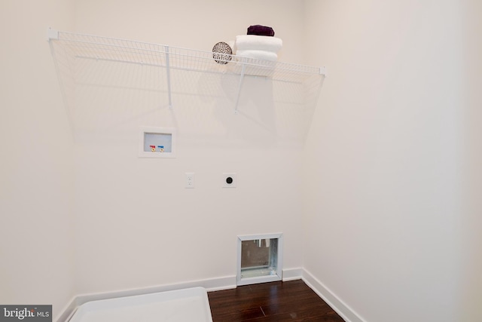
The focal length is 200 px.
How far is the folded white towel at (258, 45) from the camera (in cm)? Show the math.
Opposite edges: (234, 42), (282, 44)
Real span ≈ 35.8 cm
Apparent span = √((282 - 234)² + (44 - 42)²) = 48 px
Distance = focal length · real span / apparent span = 200 · 35.8 / 48 = 149.2 cm
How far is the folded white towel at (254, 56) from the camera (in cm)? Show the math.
Opposite edges: (235, 53), (277, 56)
Real span ≈ 31.6 cm
Apparent span = √((277 - 235)² + (56 - 53)²) = 42 px
Distance = focal length · real span / apparent span = 200 · 31.6 / 42 = 150.5 cm
